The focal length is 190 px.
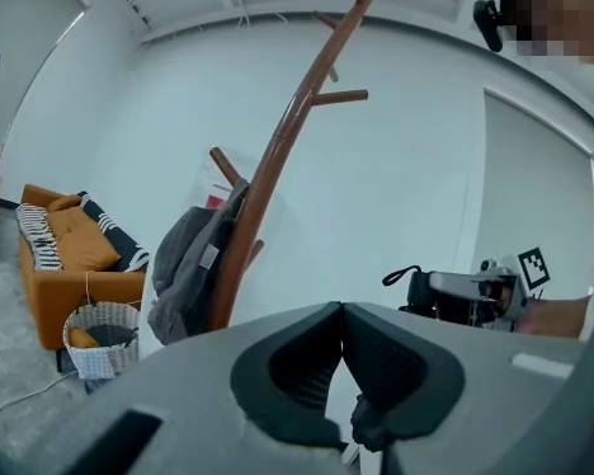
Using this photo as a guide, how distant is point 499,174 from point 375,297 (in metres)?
1.08

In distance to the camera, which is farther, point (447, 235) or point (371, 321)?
point (447, 235)

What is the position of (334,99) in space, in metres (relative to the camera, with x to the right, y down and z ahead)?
(0.049, -0.209, 0.243)

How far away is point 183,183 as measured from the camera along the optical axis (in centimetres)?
114.9

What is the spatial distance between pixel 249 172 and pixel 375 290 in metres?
0.73

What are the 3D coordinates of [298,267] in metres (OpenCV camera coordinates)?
(0.007, 0.135, 0.881)

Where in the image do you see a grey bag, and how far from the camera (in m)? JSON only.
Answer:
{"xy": [188, 269], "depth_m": 0.217}

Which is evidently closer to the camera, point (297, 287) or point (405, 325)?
point (405, 325)

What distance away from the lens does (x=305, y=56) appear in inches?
39.66

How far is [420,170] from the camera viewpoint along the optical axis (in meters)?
0.76

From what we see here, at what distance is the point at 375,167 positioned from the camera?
826 millimetres

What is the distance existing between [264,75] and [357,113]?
29.67 inches

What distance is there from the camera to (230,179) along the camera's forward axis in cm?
26.4

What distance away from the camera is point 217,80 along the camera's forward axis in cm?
120.1

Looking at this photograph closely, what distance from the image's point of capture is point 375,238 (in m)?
0.80

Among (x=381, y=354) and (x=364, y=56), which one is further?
(x=364, y=56)

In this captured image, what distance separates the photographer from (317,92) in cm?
25.4

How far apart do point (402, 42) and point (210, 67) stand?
1590 millimetres
